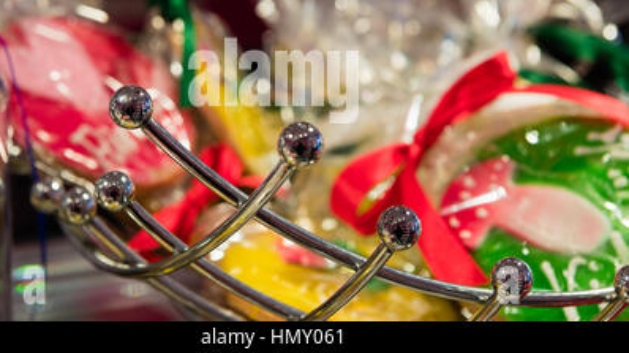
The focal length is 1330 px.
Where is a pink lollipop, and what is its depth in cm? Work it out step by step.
Location: (84, 94)
Opposite edges: (10, 26), (176, 174)
Apparent span = √((176 − 10)² + (174 − 26)²) = 222 px
Actual span ≈ 9.1 cm
Depth = focal length × actual span ÷ apparent span = 1330 × 9.1 ÷ 222 = 54.5 cm
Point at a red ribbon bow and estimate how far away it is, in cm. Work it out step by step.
Location: (196, 198)
Opposite edges: (139, 252), (237, 159)
Apparent span = √((237 − 139)² + (252 − 159)²) = 135 px
Actual span ≈ 5.3 cm
Depth = focal length × actual span ÷ apparent span = 1330 × 5.3 ÷ 135 = 52.2 cm
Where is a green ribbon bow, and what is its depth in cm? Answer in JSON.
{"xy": [180, 10], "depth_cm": 57.2}
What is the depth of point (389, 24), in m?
0.66
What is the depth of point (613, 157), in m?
0.49
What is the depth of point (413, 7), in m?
0.67
